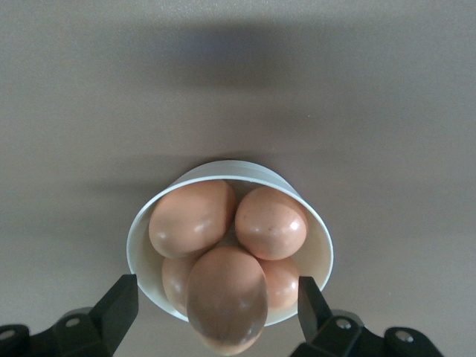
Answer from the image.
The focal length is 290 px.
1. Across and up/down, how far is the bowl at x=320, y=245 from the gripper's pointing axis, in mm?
Right: 58 millimeters, up: 21 millimeters.
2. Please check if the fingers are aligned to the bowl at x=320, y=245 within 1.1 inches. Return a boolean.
False
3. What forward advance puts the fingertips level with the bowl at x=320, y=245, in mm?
6 millimeters.
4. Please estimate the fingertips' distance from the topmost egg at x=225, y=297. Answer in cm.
2.5 centimeters.
